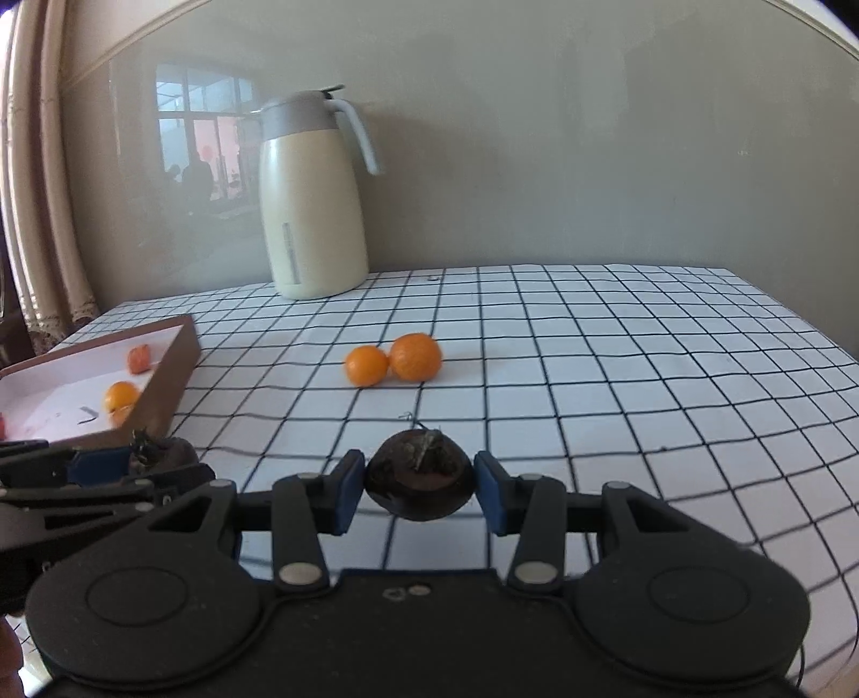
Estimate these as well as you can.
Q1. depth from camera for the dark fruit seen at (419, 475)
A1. 125 mm.

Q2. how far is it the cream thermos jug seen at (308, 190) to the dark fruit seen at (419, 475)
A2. 420 mm.

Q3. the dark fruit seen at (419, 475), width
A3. 34 mm.

